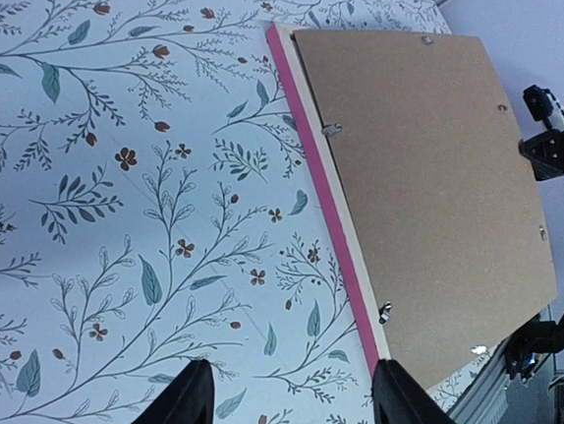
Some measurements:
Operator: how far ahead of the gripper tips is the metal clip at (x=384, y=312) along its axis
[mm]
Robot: 162 mm
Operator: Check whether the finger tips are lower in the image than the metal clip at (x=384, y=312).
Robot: yes
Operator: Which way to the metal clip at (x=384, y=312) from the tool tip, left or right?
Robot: right
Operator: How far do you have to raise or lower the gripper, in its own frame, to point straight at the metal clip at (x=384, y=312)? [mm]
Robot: 129 mm down
